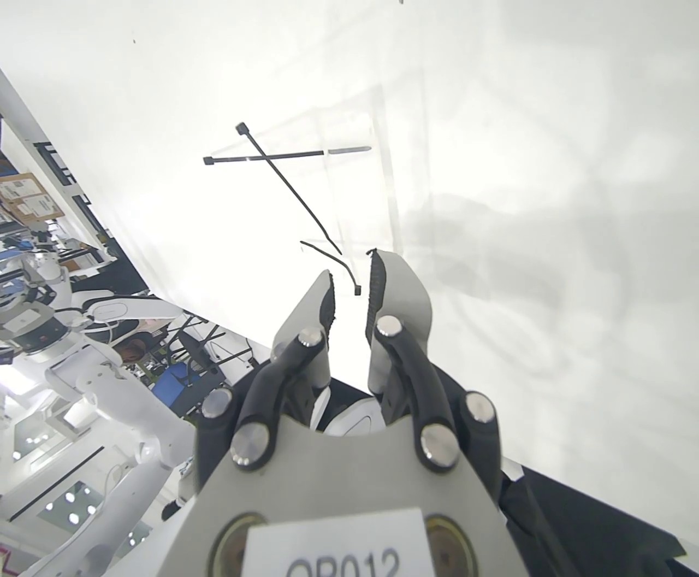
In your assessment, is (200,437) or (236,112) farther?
(236,112)

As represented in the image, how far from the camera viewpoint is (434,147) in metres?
0.119

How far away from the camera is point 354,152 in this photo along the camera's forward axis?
14.5cm

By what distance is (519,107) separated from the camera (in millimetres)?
95

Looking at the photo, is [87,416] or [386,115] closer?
[386,115]

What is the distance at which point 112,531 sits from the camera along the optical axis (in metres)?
0.494

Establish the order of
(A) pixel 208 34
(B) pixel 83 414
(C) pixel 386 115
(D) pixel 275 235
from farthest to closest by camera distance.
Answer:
(B) pixel 83 414, (D) pixel 275 235, (A) pixel 208 34, (C) pixel 386 115

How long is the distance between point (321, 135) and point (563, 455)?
260 mm

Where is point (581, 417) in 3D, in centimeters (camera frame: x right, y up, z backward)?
(12.5, -8.5, -14.1)

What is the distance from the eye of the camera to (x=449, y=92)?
0.105 m

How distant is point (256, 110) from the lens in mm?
171

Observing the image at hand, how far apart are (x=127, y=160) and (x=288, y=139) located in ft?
1.054

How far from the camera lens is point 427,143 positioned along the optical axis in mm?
120

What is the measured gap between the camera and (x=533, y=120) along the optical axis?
95 mm

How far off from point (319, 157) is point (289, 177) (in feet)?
0.121

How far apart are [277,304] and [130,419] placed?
60.0 centimetres

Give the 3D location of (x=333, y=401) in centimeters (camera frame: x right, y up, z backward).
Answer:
(-8.0, -32.1, -59.4)

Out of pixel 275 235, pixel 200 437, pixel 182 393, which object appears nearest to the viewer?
pixel 200 437

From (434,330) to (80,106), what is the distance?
1.722 feet

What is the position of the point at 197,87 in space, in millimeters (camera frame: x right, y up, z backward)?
(-132, 144, -191)

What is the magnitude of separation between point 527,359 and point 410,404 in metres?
0.114

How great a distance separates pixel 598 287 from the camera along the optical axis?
0.108 meters

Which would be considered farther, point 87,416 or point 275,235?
point 87,416
